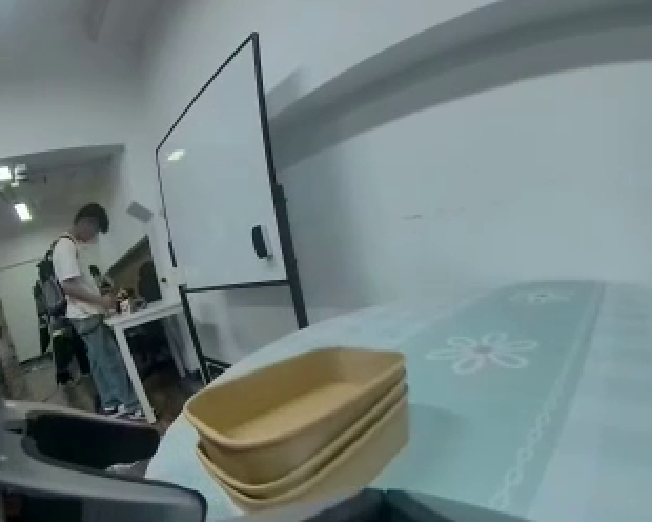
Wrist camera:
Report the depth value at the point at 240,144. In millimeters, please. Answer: 1230 mm
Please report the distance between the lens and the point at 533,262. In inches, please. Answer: 31.7 in
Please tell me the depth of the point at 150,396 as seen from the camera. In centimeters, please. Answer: 270.0 cm
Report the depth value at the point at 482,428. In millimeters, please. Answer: 231 mm
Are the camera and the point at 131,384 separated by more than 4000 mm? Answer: nope
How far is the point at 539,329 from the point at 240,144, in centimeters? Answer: 117.8 cm
